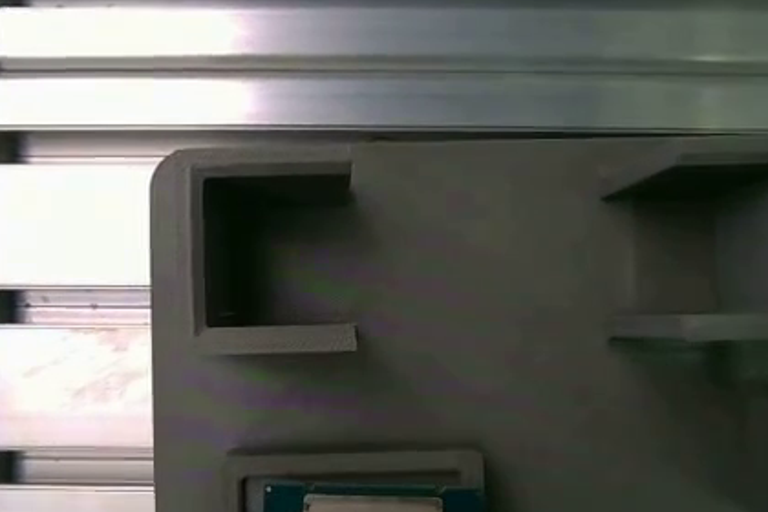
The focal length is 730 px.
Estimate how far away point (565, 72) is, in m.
0.182
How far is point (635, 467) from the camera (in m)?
0.171
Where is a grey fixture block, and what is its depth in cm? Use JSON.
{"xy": [741, 222], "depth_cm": 16.0}
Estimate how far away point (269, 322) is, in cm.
17.2
